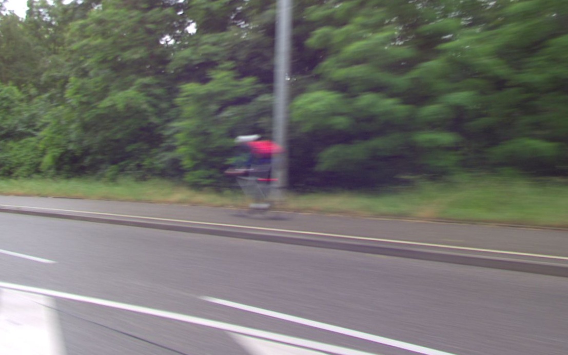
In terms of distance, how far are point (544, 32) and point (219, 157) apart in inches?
342

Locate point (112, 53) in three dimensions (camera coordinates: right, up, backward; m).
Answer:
(-6.56, 4.60, -18.85)

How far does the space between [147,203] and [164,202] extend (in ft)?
1.88

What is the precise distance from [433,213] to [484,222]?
1.05 metres

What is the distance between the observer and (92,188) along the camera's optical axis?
18.2 meters

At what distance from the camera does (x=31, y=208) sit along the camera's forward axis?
48.9 ft

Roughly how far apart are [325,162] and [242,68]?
6.17 metres

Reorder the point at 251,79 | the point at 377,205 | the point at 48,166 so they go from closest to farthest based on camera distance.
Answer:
the point at 377,205 < the point at 251,79 < the point at 48,166

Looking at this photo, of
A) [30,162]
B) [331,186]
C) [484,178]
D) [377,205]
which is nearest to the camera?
[377,205]

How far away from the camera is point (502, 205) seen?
993cm

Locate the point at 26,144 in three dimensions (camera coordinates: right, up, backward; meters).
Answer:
(-12.04, 1.47, -22.95)

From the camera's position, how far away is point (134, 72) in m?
20.8

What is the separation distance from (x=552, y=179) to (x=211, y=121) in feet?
29.2

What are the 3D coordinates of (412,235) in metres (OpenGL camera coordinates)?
(2.10, -0.91, -8.73)

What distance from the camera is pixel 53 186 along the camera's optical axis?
19.6 m

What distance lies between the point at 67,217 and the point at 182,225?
372 centimetres

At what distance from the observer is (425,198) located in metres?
10.8

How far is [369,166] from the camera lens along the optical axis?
13.6m

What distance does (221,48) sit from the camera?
1678 cm

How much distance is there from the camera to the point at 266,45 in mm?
15484

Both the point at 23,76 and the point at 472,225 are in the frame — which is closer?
the point at 472,225

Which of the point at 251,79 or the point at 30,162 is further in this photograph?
the point at 30,162

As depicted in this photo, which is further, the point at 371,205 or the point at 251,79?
the point at 251,79
